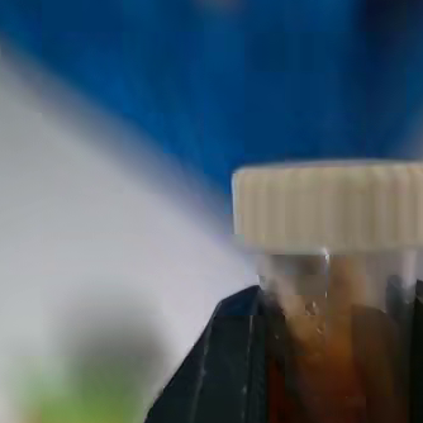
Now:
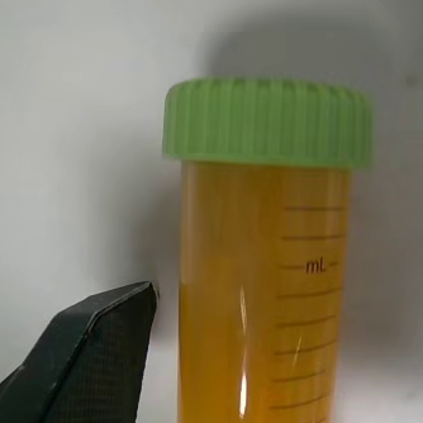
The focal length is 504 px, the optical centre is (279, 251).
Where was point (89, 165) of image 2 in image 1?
out of view
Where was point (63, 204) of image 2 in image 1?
out of view
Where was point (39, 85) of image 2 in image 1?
out of view
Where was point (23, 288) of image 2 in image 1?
out of view
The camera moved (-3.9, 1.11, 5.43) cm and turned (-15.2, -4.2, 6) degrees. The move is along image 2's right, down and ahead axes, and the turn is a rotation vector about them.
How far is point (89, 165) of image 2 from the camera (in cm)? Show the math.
In image 1: out of view, so can't triangulate
Depth by eye ≈ 9.8 cm
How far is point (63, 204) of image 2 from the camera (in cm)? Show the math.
In image 1: out of view, so can't triangulate
Depth by eye ≈ 10.0 cm
